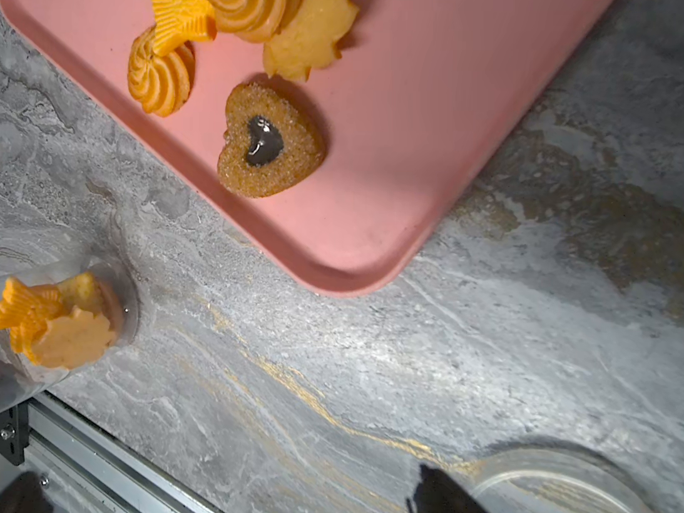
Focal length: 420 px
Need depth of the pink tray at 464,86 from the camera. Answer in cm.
around 16.6 cm

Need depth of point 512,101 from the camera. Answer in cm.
around 16.3 cm

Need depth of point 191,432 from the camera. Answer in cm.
around 24.7 cm

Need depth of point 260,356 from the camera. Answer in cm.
around 21.9 cm

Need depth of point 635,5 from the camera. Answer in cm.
around 15.2 cm

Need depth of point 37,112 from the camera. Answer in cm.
around 24.9 cm

